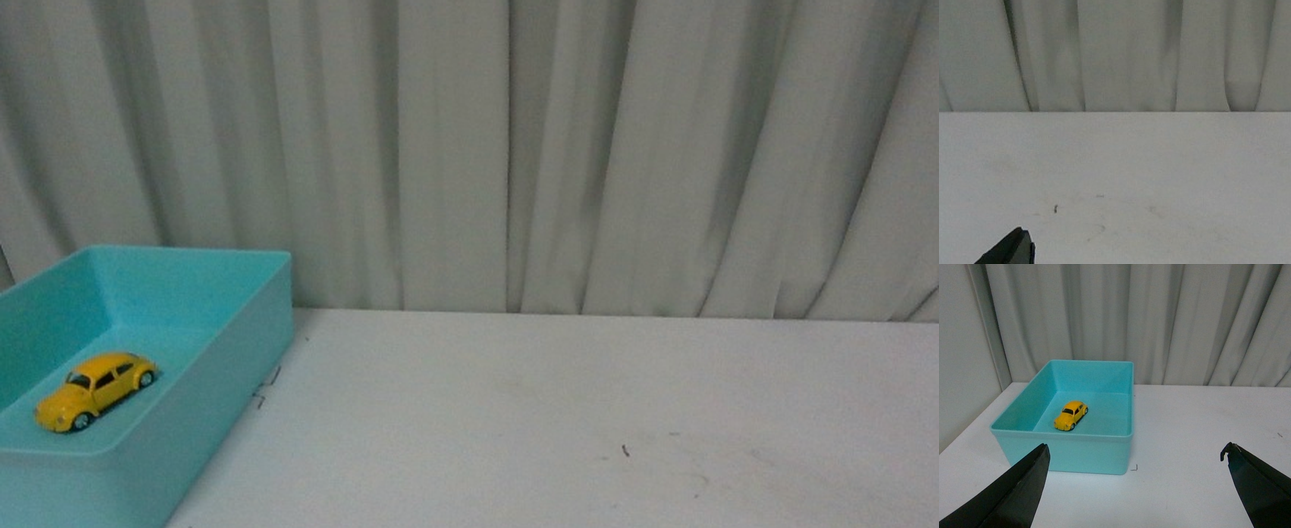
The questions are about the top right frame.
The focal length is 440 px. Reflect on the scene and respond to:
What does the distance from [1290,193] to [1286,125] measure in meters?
0.163

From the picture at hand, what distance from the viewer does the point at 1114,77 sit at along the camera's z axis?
642 millimetres

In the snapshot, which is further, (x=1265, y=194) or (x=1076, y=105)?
(x=1076, y=105)

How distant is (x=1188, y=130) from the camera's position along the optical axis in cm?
64.7

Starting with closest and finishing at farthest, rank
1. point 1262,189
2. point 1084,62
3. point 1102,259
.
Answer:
point 1102,259 → point 1262,189 → point 1084,62

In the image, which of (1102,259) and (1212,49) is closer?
(1102,259)

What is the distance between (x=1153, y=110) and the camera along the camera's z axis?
0.671 metres

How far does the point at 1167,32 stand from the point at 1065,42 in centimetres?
14.4

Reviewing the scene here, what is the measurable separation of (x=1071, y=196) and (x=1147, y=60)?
0.224 metres

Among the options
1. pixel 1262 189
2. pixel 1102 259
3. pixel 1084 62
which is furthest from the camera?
pixel 1084 62

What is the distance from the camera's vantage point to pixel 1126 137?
635 mm

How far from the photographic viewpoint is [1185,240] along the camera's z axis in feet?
1.502

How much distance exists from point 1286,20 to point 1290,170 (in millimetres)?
202

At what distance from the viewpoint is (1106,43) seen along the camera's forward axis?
612 millimetres

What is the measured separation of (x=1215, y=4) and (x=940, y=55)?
389mm

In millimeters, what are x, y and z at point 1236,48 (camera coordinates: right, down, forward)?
(174, -119, 614)

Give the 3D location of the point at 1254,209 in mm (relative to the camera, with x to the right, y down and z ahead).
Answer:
(161, 89, 493)

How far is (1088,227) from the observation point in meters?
0.483

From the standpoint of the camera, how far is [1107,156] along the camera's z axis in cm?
59.7

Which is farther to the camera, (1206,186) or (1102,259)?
(1206,186)

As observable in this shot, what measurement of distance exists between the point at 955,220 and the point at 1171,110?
0.338m

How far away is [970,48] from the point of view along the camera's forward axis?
24.90 inches

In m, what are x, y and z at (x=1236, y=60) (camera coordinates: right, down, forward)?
(0.177, -0.103, 0.623)
